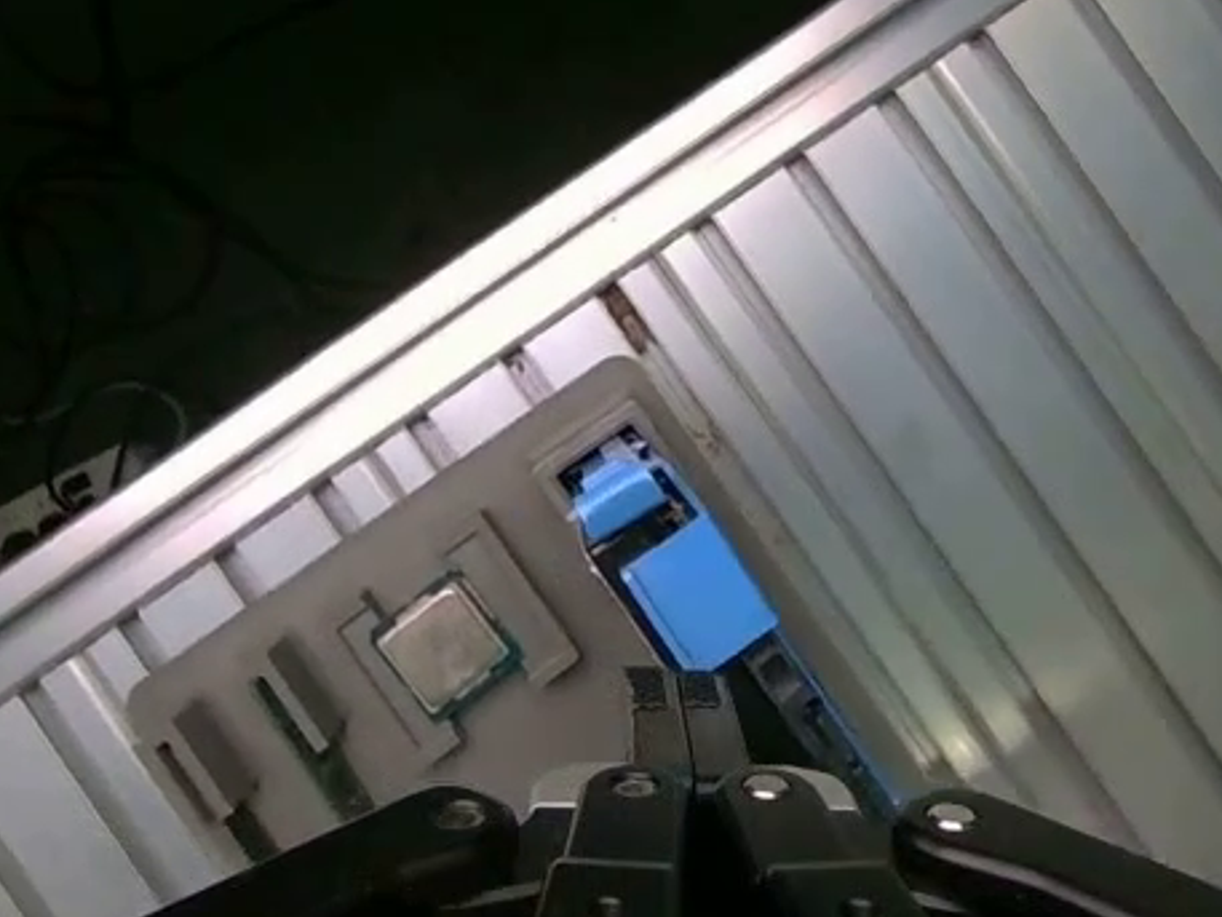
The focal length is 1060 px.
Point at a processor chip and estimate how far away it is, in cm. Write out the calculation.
Pixel: (445, 650)
Opposite edges: (402, 681), (486, 614)
Size in pixels = √((486 − 402)² + (681 − 614)²) = 107 px
True size ≈ 3.5 cm
Distance = focal length × true size / size in pixels = 1060 × 3.5 / 107 = 34.7 cm
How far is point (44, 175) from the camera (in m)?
1.190
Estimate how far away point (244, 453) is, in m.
0.360
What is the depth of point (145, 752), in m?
0.326
